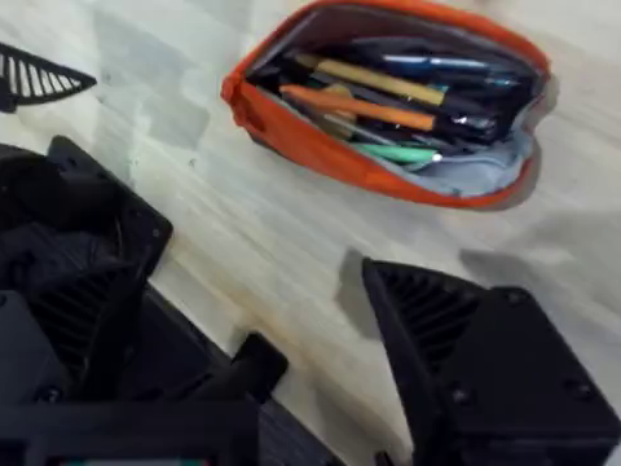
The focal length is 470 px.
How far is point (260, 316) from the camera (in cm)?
43.9
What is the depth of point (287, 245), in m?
0.421
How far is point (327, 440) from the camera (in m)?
0.412
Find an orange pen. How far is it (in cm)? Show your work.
Location: (330, 102)
Edges: (280, 91), (433, 125)
Size in the image = sqrt((433 - 280)^2 + (125 - 91)^2) = 157 px
Physical size: about 11.2 cm
Distance = focal length * physical size / size in the image = 470 * 11.2 / 157 = 33.5 cm
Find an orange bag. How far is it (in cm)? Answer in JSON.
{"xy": [276, 127], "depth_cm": 34.8}
